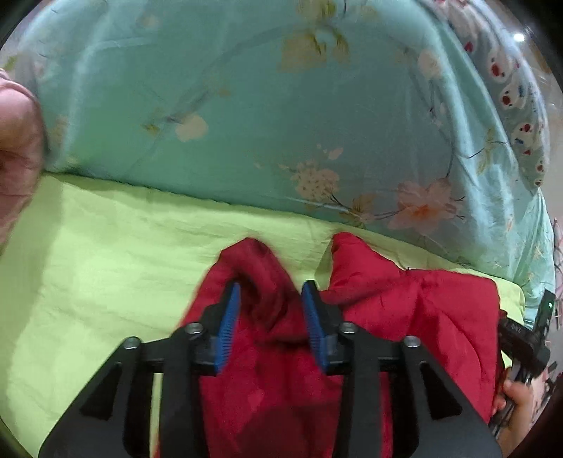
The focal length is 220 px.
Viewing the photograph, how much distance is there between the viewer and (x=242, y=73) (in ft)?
0.426

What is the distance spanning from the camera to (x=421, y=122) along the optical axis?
0.140 metres

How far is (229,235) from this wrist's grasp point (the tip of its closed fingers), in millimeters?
102

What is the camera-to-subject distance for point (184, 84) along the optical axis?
0.137 meters

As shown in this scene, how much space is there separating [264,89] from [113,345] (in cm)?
25.1

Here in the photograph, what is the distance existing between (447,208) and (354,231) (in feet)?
0.420

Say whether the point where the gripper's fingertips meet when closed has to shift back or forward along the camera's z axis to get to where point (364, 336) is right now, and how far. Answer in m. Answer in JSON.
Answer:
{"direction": "back", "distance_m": 0.058}

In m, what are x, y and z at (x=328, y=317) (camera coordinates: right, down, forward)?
(0.024, 0.038, 0.088)

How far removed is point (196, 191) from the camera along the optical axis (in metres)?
0.225

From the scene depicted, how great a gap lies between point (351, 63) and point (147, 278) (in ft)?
0.834

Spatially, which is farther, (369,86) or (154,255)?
(154,255)

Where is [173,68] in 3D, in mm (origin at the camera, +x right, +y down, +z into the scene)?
(-80, -131, 125)

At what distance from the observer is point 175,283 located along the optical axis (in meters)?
0.189

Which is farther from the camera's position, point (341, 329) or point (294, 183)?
point (294, 183)

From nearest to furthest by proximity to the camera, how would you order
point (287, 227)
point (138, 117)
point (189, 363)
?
point (189, 363) → point (138, 117) → point (287, 227)

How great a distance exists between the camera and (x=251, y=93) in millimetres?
142

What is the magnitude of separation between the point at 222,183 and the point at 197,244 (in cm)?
6.7

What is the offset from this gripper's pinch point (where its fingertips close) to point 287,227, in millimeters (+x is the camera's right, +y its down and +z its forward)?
(16, -39, 101)

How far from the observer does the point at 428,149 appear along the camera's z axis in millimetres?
157

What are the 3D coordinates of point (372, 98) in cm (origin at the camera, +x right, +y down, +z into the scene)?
(8.0, -10.5, 13.6)

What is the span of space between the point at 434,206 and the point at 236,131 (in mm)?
234

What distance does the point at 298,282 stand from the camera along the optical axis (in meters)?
0.222

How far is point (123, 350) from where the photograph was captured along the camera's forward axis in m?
0.060

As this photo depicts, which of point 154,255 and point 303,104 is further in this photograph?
point 154,255

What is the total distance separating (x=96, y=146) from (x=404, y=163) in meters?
0.335

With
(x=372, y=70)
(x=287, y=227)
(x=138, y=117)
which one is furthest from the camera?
(x=287, y=227)

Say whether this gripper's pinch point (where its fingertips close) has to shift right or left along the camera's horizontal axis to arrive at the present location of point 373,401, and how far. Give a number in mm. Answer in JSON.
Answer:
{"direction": "right", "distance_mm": 30}
